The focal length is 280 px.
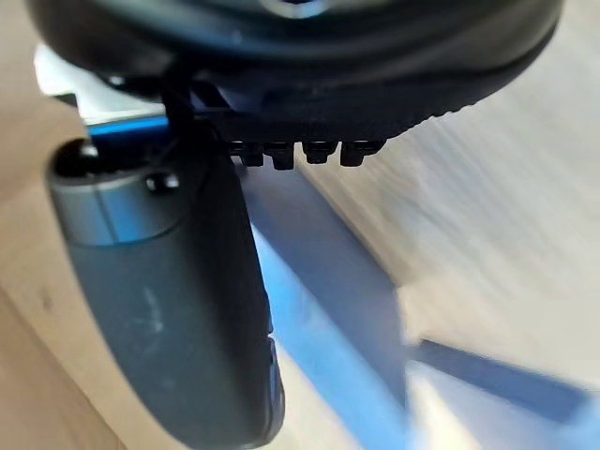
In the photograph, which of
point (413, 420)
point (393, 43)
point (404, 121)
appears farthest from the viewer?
point (413, 420)

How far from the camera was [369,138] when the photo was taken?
0.073 m

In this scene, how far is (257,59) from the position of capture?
4.2 cm

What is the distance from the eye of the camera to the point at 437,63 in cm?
4.6

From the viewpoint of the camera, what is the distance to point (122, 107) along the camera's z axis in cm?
4.7

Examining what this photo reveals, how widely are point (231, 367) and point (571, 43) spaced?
157mm

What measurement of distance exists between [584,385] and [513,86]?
0.206 metres

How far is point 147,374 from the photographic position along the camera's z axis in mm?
54

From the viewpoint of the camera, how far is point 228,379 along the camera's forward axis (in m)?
0.057

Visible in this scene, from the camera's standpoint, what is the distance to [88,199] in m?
0.040

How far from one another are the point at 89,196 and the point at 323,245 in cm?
14.1

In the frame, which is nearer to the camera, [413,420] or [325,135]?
[325,135]

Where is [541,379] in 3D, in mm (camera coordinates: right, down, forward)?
(172, 110, 204)

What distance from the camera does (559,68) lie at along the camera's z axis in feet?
0.359

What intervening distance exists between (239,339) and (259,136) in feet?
0.147

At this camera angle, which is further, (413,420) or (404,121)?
(413,420)

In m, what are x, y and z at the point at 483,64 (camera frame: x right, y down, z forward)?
(0.031, -0.028, 0.049)
